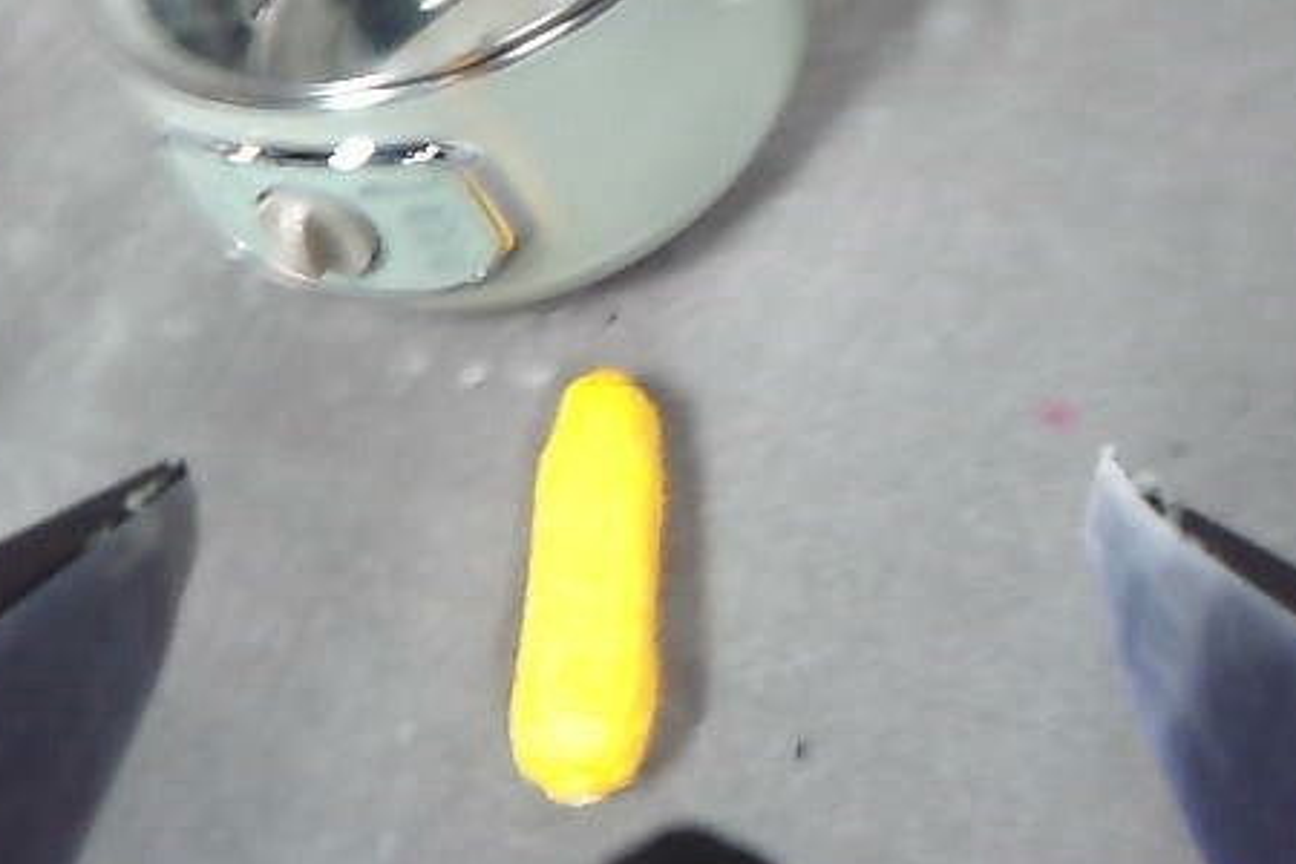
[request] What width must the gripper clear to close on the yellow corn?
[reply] It's about 3.8 centimetres across.
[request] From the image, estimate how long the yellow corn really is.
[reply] I make the yellow corn about 13.2 centimetres.
